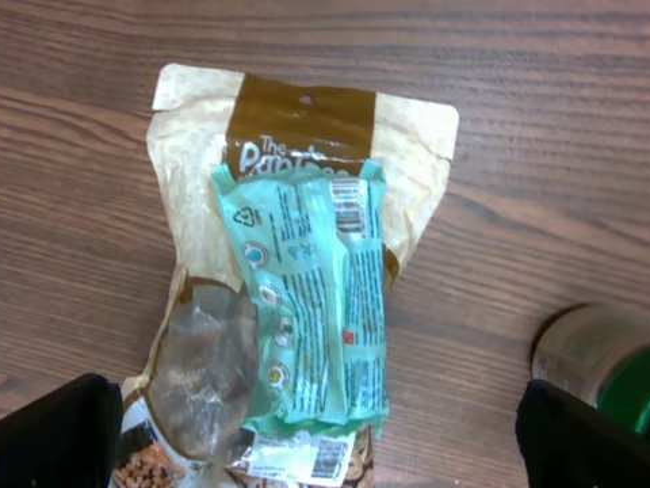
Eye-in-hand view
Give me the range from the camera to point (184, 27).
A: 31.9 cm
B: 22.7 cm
B
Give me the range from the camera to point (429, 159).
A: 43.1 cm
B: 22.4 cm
B
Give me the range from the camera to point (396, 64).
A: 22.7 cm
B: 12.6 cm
A
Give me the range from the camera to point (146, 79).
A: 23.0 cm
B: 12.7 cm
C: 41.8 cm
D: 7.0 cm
A
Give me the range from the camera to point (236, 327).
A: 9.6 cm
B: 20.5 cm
B
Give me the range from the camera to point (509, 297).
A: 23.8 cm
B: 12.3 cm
A
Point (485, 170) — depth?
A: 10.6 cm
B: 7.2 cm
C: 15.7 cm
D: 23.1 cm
D
